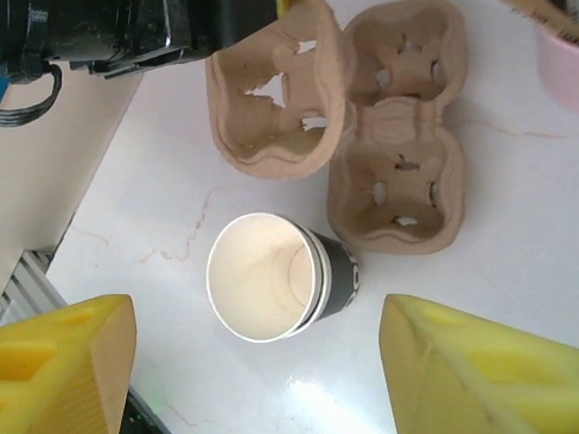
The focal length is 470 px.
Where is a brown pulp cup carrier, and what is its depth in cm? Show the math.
Location: (398, 164)
Edge pixels: (395, 253), (399, 1)
Span in the image = sqrt((399 - 395)^2 + (253 - 1)^2) = 252 px
Real span: about 21.1 cm
Depth = focal length * real span / span in the image = 470 * 21.1 / 252 = 39.4 cm
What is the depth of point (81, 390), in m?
0.07
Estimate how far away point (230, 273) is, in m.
0.36
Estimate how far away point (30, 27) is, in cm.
16.2
